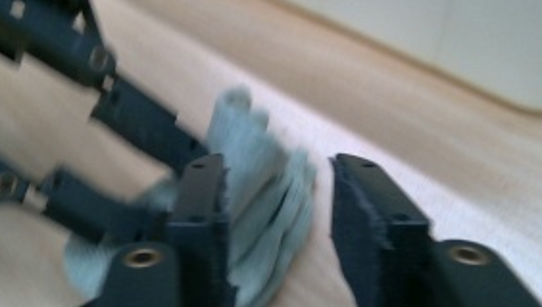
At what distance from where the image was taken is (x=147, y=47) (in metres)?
0.216

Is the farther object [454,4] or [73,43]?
[454,4]

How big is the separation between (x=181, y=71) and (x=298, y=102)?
6.2cm

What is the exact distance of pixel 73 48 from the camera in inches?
4.52

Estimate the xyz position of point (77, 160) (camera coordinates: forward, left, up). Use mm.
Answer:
(184, 88, -3)

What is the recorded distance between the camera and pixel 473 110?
0.559 ft

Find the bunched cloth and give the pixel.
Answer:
[266, 179]

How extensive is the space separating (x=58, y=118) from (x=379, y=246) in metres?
0.181

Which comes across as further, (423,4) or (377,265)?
(423,4)

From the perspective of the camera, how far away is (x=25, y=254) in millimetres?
162

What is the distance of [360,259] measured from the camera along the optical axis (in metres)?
0.079

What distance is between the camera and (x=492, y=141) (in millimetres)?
162

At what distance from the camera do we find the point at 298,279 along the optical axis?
0.473 feet

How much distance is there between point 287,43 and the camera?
20.4 cm

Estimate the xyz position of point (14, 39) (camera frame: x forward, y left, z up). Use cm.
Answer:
(11.1, 7.1, 3.2)

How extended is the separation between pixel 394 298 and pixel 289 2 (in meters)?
0.169

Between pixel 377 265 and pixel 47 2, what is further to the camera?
pixel 47 2

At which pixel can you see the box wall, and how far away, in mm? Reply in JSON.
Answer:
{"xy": [452, 16], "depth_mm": 151}

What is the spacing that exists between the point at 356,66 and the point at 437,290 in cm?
14.0
